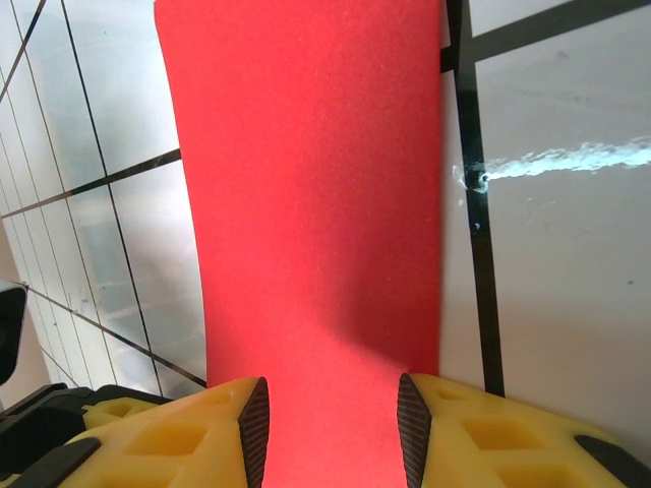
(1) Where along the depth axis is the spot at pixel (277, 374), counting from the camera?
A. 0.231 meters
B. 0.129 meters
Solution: B
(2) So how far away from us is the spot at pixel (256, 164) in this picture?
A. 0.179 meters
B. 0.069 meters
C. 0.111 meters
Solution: C
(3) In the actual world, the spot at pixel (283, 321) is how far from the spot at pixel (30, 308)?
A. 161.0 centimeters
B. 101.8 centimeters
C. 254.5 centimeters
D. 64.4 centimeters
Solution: D
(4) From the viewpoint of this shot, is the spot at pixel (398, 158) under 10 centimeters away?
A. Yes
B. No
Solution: A
